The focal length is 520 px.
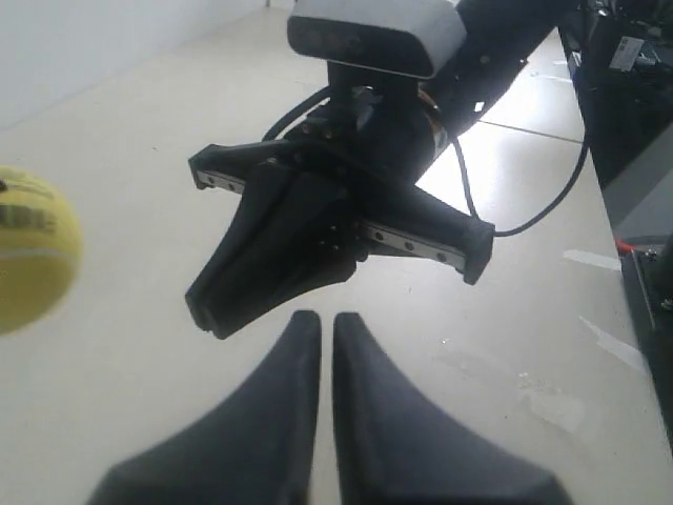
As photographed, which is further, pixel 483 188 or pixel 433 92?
pixel 483 188

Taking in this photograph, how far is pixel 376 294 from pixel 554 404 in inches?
6.42

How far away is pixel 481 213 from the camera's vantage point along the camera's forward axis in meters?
0.574

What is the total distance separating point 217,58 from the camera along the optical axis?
0.940 meters

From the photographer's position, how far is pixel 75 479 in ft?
1.049

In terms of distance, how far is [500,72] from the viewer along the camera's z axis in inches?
11.16

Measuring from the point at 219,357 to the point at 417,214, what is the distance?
0.249 meters

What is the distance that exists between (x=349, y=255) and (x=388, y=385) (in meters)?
0.153

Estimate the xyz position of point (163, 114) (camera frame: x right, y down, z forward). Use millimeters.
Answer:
(-243, -164, 741)

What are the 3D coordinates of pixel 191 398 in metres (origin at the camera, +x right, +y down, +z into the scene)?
(-0.101, 0.120, 0.369)

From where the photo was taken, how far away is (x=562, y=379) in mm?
396

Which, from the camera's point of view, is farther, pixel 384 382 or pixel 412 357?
pixel 412 357

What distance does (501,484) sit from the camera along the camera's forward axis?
0.164 feet

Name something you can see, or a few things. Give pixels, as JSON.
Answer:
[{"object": "ball", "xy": [32, 264]}]

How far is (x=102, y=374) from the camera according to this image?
382 millimetres

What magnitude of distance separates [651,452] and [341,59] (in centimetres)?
33.0

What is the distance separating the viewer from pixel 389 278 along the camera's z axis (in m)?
0.480

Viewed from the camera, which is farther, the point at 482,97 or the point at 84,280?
the point at 84,280
